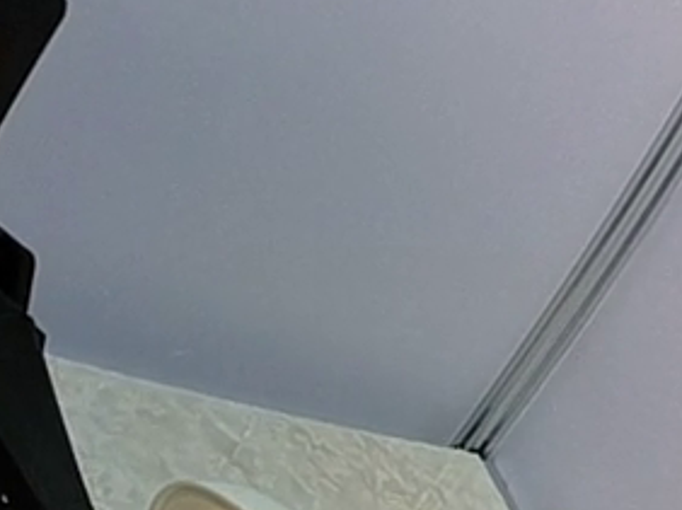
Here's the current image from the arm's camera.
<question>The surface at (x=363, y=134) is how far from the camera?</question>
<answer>67.7cm</answer>
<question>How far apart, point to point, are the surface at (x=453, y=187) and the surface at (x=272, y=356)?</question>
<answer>23.0cm</answer>
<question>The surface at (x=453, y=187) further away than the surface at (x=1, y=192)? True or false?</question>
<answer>true</answer>
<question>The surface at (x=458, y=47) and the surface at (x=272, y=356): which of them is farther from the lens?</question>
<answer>the surface at (x=272, y=356)</answer>
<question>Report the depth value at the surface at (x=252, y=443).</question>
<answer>67.2cm</answer>
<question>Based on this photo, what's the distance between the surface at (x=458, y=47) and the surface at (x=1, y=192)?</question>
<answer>38.8cm</answer>
